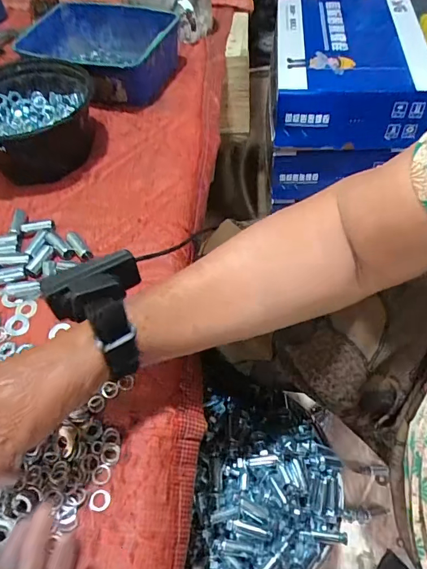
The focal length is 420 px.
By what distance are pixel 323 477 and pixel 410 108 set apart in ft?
2.111

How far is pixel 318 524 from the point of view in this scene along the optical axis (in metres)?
0.476

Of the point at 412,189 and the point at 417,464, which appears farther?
the point at 417,464

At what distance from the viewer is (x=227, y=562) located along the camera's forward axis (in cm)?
44.3

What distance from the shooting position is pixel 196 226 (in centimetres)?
47.2

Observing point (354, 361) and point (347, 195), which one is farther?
point (354, 361)

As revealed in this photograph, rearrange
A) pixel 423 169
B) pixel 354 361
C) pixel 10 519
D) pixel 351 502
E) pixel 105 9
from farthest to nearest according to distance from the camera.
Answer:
1. pixel 351 502
2. pixel 105 9
3. pixel 354 361
4. pixel 10 519
5. pixel 423 169

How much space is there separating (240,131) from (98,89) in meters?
0.298

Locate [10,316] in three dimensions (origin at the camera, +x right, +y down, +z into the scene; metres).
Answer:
(-0.194, 0.031, 0.405)

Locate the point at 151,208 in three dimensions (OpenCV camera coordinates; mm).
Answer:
(-68, -83, 466)

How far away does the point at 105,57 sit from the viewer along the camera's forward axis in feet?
2.127

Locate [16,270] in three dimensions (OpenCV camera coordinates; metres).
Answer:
(-0.196, -0.013, 0.423)

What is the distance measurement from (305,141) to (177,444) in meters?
0.672

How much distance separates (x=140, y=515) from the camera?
0.981 ft

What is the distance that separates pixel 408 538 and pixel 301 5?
1.029 metres

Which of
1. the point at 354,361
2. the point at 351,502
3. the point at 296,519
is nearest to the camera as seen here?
the point at 354,361

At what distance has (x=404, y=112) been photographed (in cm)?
76.1

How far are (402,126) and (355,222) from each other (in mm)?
584

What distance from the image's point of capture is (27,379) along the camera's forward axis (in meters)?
0.252

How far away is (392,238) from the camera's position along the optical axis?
30.4 centimetres

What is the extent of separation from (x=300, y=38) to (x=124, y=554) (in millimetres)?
1102

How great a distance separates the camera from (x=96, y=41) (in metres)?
0.656

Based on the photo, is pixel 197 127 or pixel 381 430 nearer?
pixel 381 430
